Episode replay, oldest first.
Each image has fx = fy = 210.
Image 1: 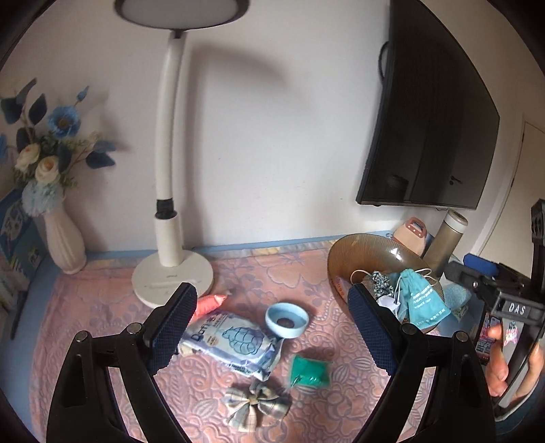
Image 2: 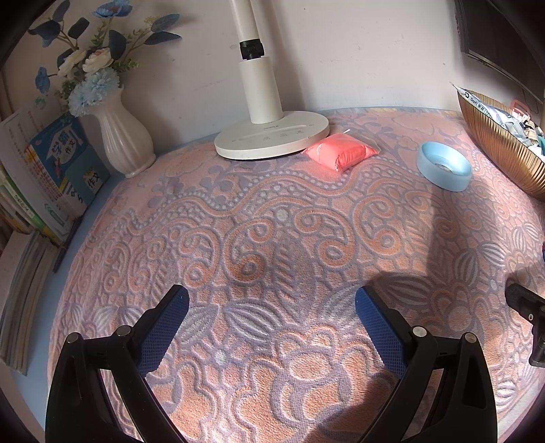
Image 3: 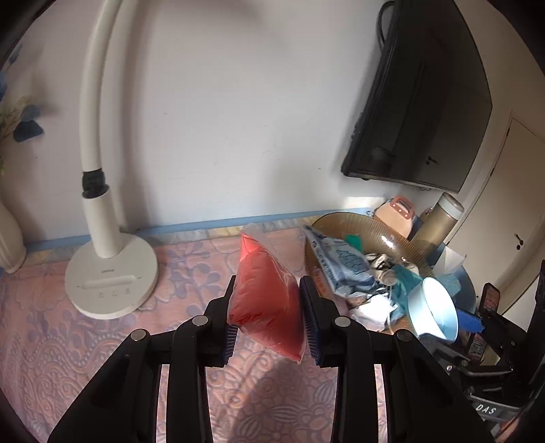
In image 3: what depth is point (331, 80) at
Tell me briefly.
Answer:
Roughly 0.286 m from the viewpoint.
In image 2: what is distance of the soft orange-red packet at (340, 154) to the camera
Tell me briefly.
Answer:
The soft orange-red packet at (340, 154) sits about 0.170 m away.
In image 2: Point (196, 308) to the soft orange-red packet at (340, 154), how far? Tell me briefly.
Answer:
Looks like 0.169 m.
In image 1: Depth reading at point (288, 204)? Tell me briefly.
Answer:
Its depth is about 0.468 m.
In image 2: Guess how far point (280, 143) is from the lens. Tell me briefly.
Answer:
0.209 m from the camera.
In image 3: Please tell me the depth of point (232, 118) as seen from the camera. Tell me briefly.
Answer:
About 0.277 m.
